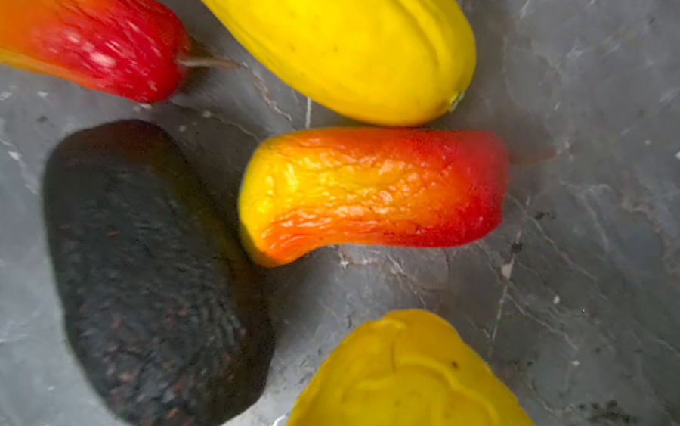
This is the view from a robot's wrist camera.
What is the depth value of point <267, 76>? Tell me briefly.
The depth is 180 mm.
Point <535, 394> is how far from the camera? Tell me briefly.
It's about 166 mm away.
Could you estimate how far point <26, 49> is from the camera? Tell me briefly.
The depth is 162 mm.
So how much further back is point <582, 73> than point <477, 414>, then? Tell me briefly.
by 73 mm
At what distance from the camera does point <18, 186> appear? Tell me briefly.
Estimated at 199 mm.
